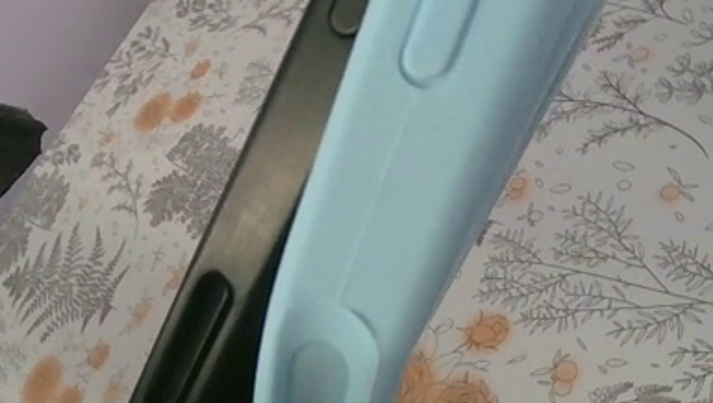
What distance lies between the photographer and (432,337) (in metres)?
0.406

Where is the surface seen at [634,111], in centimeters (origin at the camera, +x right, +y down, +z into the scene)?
(14.1, -4.6, 41.4)

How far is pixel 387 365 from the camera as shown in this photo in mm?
62

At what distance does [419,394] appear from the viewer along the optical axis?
1.291 ft

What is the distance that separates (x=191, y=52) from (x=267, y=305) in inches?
25.57

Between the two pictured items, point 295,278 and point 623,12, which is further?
point 623,12

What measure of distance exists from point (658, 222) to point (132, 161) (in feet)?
1.394

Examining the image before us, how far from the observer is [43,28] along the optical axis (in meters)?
0.762

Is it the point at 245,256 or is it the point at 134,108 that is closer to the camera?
the point at 245,256

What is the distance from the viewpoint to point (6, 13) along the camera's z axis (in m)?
0.735

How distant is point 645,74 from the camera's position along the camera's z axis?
0.423 metres

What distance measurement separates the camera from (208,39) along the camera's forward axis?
2.234ft

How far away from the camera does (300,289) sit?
0.059 meters

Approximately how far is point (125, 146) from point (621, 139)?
41.5 centimetres

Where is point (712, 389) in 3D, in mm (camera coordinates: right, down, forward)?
(142, 76, 325)

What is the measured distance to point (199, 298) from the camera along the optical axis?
0.066 metres

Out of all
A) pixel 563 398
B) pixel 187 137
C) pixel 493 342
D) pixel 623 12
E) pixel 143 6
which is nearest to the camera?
pixel 563 398

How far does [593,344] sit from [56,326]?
40.2 centimetres

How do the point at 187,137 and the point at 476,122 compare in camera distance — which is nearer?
the point at 476,122

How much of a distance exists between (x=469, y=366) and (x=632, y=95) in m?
0.165

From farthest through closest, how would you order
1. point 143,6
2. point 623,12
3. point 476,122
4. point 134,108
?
point 143,6, point 134,108, point 623,12, point 476,122

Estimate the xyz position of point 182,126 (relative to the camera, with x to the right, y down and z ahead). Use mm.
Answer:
(-140, -60, 631)

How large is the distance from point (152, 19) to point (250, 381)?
741mm
